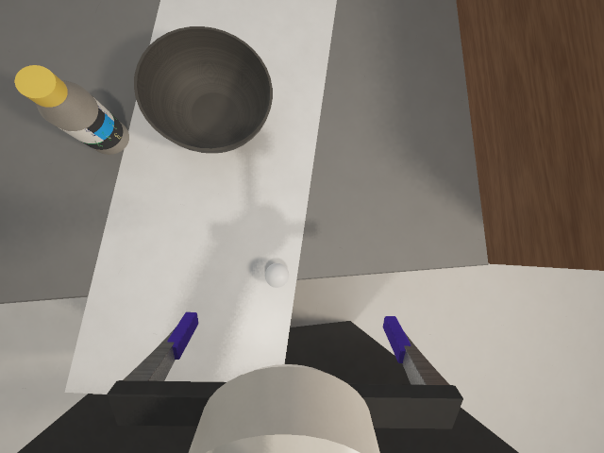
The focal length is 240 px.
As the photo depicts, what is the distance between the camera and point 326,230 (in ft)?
1.130

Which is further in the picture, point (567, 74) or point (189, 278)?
point (567, 74)

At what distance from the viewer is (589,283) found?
4.174 ft

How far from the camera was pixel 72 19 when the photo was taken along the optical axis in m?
0.314

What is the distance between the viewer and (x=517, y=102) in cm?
42.7

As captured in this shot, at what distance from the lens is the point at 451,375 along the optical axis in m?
1.092

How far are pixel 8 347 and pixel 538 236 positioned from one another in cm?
151.4

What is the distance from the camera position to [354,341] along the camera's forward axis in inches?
32.02

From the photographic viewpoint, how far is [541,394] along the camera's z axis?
1.160 meters

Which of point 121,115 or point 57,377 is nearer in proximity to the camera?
point 121,115

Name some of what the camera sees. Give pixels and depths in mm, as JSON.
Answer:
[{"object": "bowl", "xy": [203, 89], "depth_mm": 328}, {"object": "bottle", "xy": [73, 109], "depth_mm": 229}, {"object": "ball", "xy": [276, 275], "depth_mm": 296}]

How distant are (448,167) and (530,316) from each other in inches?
51.77

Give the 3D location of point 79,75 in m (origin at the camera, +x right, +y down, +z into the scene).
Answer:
(-0.284, -0.192, 0.309)

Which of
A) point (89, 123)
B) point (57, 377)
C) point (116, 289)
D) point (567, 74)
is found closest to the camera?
point (89, 123)

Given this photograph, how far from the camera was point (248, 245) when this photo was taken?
0.324m

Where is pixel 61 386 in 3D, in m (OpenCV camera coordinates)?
(-0.835, 0.556, 0.842)

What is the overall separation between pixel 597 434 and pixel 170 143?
2170mm

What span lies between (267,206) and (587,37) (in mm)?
500
